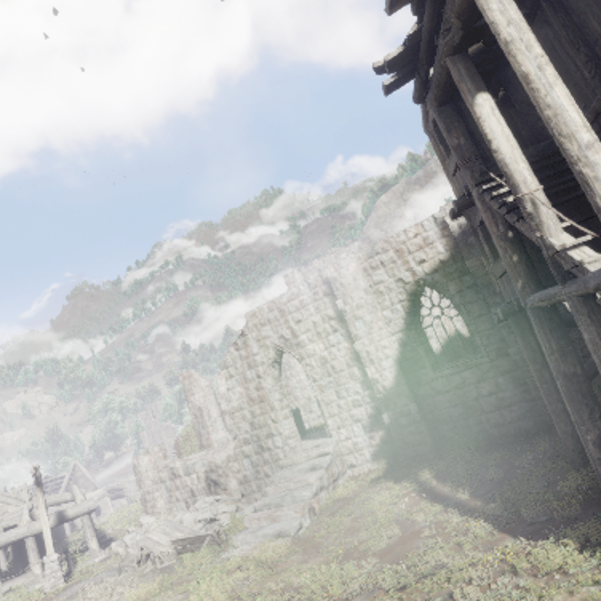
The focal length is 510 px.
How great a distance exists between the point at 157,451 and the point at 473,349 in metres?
16.8

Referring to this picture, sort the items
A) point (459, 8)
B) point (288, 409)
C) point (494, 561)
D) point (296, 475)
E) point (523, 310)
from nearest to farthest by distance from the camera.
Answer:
point (459, 8)
point (494, 561)
point (523, 310)
point (296, 475)
point (288, 409)

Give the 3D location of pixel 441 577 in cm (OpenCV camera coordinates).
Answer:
(239, 466, 978)

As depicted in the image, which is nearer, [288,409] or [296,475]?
[296,475]

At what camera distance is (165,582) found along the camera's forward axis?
630 inches

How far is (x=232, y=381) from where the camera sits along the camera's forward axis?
76.5 ft

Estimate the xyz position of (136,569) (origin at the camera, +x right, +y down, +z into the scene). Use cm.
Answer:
(-594, 943, 1954)

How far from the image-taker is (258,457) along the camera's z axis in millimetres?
22735

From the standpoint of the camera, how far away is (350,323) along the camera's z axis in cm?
1969

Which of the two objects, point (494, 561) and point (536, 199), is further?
point (494, 561)

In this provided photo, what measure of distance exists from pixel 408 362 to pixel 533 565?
9.93 metres

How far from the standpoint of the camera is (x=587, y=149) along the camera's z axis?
6523 mm

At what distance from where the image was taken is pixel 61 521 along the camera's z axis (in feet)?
80.3

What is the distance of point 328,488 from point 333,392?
3.37 metres

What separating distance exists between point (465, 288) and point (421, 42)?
31.5 feet

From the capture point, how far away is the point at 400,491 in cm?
1697

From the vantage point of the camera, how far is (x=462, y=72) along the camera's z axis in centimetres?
931

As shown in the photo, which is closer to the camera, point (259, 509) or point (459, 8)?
point (459, 8)

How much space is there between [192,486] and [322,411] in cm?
825

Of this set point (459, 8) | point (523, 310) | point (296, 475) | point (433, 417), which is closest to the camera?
point (459, 8)

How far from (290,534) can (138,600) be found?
4.60m

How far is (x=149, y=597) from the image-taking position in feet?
50.5

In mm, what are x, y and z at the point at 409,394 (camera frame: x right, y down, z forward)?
(3722, 3060, 18644)
